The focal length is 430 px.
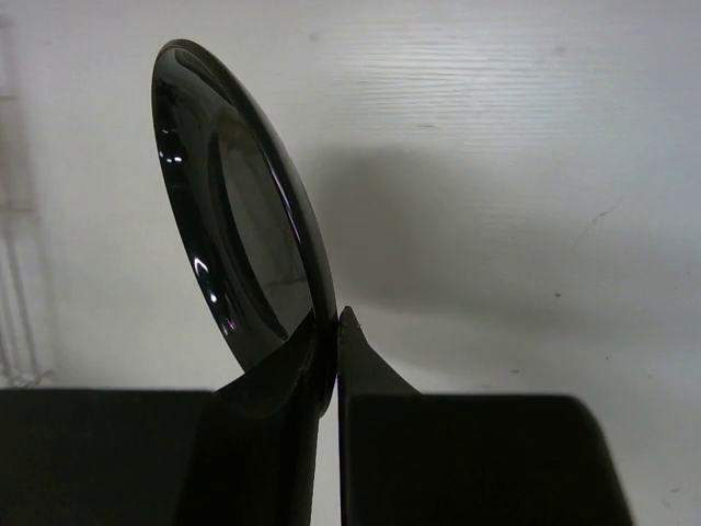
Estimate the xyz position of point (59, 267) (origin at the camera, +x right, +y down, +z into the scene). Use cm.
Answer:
(-30.2, -0.2, 44.1)

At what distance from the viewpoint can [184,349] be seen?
1.289 feet

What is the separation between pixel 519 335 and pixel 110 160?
1.202ft

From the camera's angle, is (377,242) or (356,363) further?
(377,242)

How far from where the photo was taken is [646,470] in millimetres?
258

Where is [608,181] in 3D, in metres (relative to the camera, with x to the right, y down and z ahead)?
(0.141, -0.048, 0.233)

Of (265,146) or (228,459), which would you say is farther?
(265,146)

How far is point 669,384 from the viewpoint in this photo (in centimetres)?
24.3

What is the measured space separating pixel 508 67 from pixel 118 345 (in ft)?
1.381

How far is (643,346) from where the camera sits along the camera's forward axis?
0.244 meters

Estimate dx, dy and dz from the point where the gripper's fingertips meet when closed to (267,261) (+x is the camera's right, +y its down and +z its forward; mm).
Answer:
(-31, -20, 44)

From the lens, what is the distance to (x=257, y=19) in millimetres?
293

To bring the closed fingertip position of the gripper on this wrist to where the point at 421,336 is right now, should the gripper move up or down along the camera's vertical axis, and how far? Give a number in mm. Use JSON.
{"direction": "down", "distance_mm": 30}

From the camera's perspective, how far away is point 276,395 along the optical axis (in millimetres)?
75

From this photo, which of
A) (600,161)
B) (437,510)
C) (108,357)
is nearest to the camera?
(437,510)

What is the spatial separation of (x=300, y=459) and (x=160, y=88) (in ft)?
0.551

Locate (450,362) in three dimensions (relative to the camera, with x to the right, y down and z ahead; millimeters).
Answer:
(68, 63, 293)

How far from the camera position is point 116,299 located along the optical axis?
416mm

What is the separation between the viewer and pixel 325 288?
0.422ft

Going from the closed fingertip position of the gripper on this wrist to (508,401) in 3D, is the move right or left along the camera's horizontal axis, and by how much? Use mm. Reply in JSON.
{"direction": "right", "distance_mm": 19}

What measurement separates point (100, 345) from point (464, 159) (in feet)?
1.326

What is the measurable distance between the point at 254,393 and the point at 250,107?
8.5 cm

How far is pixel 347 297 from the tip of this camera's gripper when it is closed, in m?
0.164

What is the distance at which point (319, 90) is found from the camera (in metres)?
0.287

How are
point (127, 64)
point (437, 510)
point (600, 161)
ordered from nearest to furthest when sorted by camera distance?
point (437, 510), point (600, 161), point (127, 64)

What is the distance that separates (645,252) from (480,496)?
0.257 meters

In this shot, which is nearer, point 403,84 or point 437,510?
point 437,510
